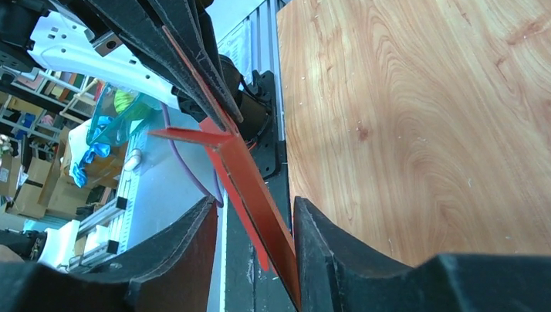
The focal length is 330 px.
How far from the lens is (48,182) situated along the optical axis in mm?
3343

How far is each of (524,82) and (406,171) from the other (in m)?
0.12

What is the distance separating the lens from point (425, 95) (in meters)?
0.36

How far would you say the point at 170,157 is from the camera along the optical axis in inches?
28.26

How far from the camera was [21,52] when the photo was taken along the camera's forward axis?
391 mm

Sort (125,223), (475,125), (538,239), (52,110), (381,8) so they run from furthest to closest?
(52,110) → (125,223) → (381,8) → (475,125) → (538,239)

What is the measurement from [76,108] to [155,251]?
4.76 metres

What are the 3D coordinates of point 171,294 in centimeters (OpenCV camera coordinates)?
(-2.3, 3.1, 7.1)

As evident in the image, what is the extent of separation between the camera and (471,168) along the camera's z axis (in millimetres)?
298

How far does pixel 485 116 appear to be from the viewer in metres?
0.31

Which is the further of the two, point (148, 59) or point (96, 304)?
point (148, 59)

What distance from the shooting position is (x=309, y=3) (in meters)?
0.57

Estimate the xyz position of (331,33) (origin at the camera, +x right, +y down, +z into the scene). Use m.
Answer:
(0.082, -0.181, 0.500)

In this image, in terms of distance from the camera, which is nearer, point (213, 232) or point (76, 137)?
point (213, 232)

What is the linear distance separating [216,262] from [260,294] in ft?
0.34

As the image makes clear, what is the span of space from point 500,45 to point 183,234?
13.80 inches

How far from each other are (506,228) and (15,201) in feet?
13.09

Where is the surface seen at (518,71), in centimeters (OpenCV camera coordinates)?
(21.1, -7.4, 30.3)

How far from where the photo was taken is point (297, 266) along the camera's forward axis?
5.06 inches

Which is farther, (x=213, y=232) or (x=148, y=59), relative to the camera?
(x=148, y=59)

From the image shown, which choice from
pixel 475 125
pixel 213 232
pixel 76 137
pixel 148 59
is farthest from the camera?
pixel 76 137

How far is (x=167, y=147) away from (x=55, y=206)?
10.838 ft

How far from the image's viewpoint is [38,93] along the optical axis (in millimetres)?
3894
